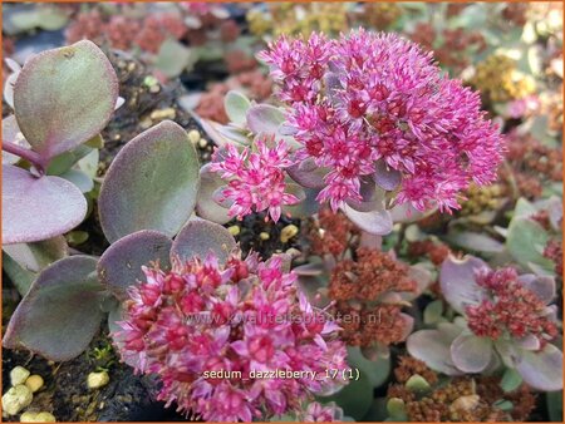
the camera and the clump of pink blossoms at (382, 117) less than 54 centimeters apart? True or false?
True.
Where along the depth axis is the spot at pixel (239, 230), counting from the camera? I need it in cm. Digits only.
28.5
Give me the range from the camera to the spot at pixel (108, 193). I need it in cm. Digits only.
24.8
